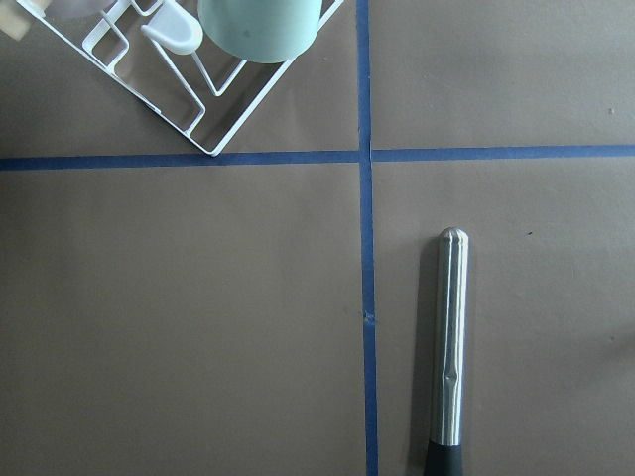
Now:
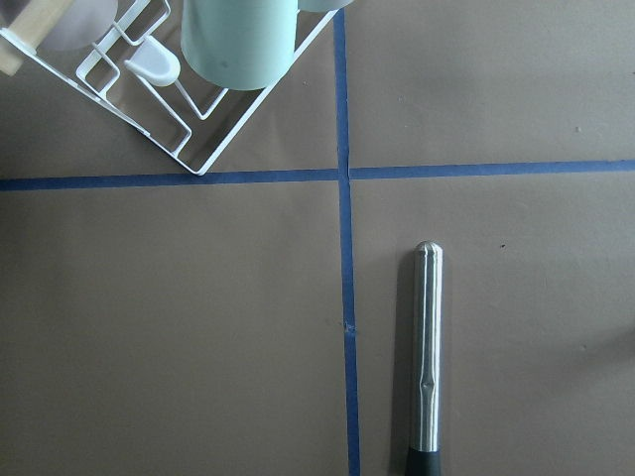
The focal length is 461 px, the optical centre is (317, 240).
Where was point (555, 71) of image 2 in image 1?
[589, 49]
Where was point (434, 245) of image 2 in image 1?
[459, 231]
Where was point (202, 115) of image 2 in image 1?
[217, 91]
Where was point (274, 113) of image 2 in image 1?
[292, 90]
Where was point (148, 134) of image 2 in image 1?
[159, 111]
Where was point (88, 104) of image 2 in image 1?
[96, 79]
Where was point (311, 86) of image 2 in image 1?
[331, 62]
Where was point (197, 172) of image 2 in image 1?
[211, 152]
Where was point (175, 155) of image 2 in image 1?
[187, 133]
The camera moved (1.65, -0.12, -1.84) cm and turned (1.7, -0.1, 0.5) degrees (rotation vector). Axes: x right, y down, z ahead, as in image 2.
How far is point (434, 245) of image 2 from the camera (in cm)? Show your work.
Same point in image 1: (459, 231)
Lens distortion: small
Without the rotation = (459, 231) rotated by (-1.7, 0.1, -0.5) degrees = (460, 243)
Disparity in x = 460 - 434 = 26 px
Pixels from centre = 460 - 317 = 143 px
Depth = (focal length * move right - pixels from centre * move ahead) / disparity = (461 * 1.65 - 143 * (-1.84)) / 26 = (760.65 - (-263.12)) / 26 = 1023.77 / 26 = 39.4 cm
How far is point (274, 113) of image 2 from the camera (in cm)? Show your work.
Same point in image 1: (292, 90)
Lens distortion: small
Without the rotation = (292, 90) rotated by (-1.7, 0.1, -0.5) degrees = (292, 105)
Disparity in x = 292 - 274 = 18 px
Pixels from centre = 292 - 317 = -25 px
Depth = (focal length * move right - pixels from centre * move ahead) / disparity = (461 * 1.65 - (-25) * (-1.84)) / 18 = (760.65 - 46) / 18 = 714.65 / 18 = 39.7 cm
